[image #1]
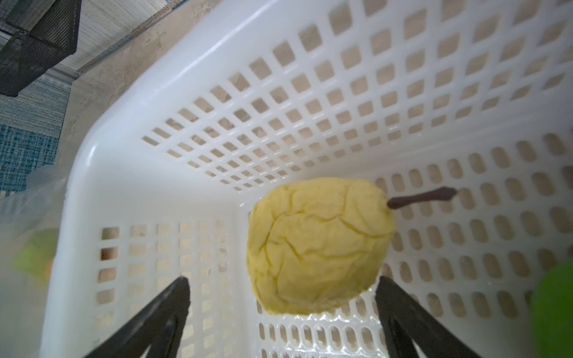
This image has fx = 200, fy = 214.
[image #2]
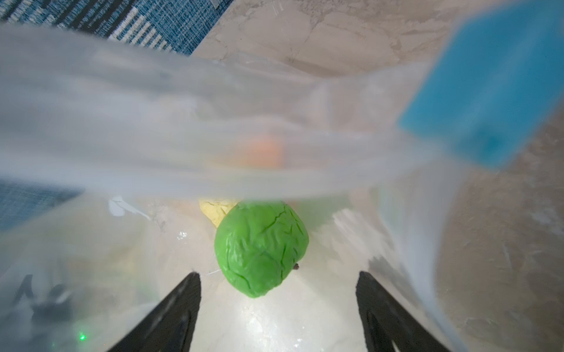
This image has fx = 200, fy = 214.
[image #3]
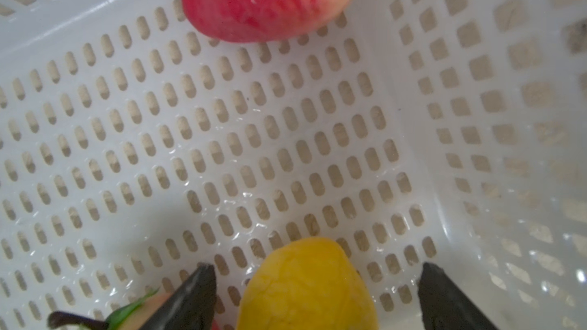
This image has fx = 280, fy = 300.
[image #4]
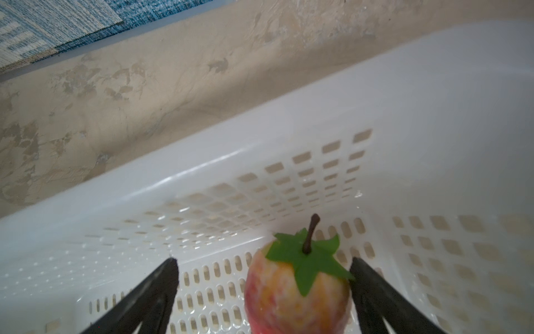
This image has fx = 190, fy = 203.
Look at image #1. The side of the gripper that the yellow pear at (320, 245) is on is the right.
